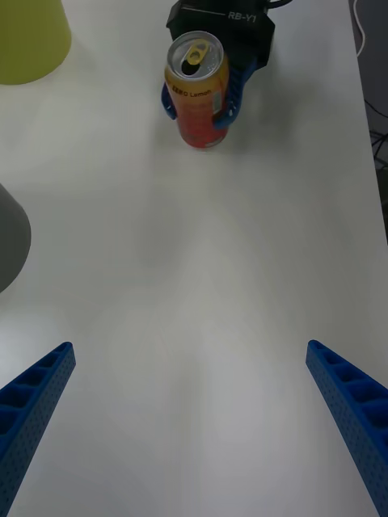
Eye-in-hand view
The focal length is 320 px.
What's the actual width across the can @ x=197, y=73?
5.4 cm
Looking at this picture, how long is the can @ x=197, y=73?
12.4 cm
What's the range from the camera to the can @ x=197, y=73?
27.9 cm
